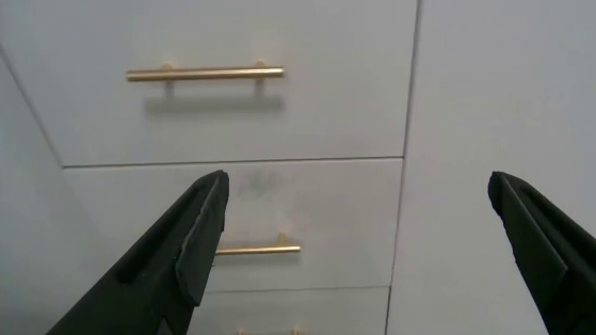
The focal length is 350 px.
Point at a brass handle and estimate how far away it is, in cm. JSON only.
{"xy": [259, 72], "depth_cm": 34.1}
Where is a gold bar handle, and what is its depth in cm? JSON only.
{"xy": [280, 248], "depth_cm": 48.4}
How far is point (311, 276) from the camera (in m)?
0.549
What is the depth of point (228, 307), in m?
0.592
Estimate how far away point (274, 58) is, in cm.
34.7
